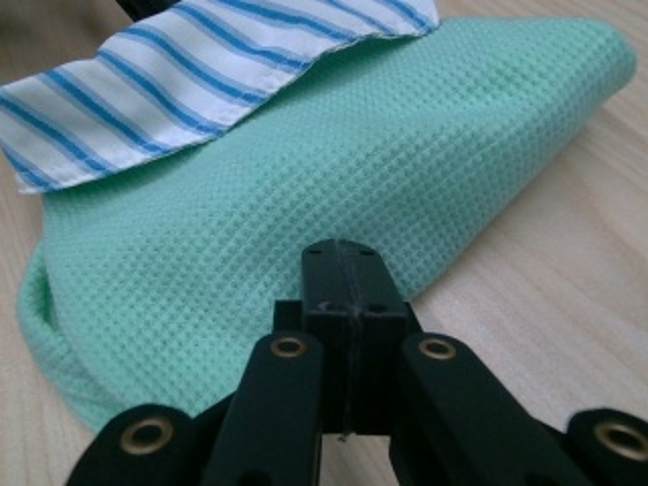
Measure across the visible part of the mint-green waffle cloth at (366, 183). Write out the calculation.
Real size ≈ 17.3 cm
Edges: (30, 348), (633, 53)
Size in pixels = √((633 - 30)² + (348 - 53)²) = 671 px
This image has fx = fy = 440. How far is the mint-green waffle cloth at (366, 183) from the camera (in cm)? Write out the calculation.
Distance = focal length · real size / size in pixels = 440 · 17.3 / 671 = 11.3 cm
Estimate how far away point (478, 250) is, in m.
0.128
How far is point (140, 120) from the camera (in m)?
0.123
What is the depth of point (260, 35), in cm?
12.6
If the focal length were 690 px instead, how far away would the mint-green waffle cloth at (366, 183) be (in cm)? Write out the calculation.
Distance = focal length · real size / size in pixels = 690 · 17.3 / 671 = 17.8 cm
